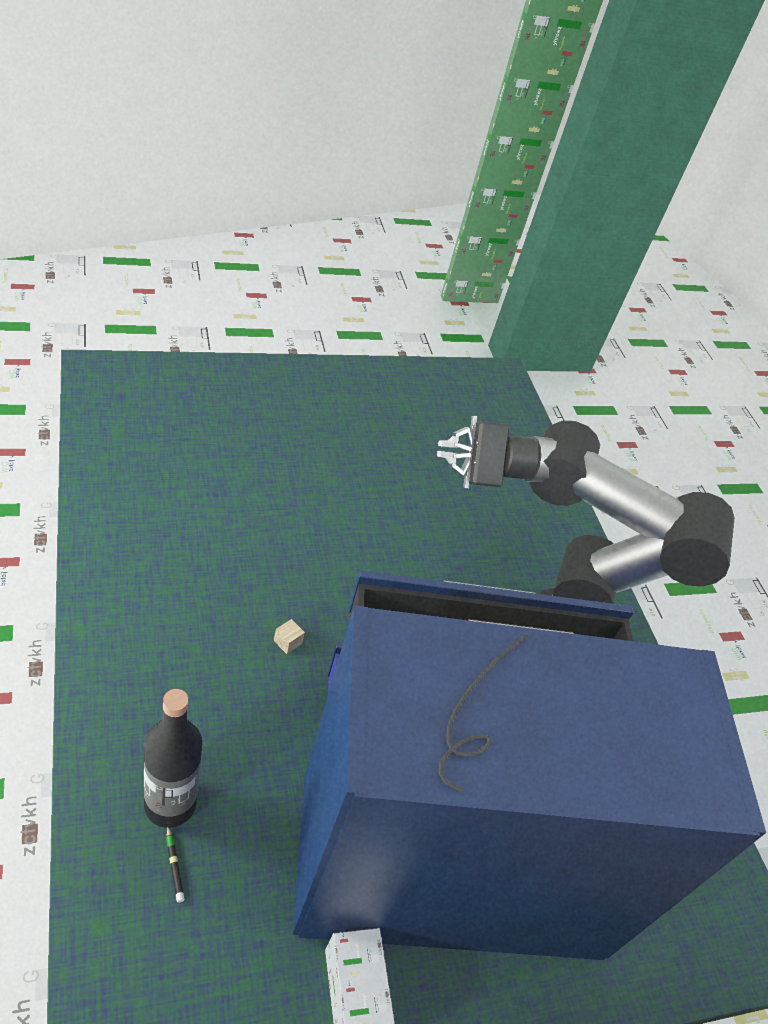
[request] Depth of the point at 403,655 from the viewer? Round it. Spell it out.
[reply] one hundred three centimetres
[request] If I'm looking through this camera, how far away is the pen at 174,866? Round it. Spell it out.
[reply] one hundred twenty-six centimetres
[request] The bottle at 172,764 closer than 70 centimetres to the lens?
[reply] no
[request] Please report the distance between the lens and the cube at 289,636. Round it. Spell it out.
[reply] one hundred fifty-two centimetres
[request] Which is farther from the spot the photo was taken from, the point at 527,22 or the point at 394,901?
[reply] the point at 527,22
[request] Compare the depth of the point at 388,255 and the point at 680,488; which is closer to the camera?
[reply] the point at 680,488
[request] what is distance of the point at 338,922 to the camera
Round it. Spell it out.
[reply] one hundred nineteen centimetres
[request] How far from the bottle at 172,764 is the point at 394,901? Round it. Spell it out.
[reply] thirty-three centimetres
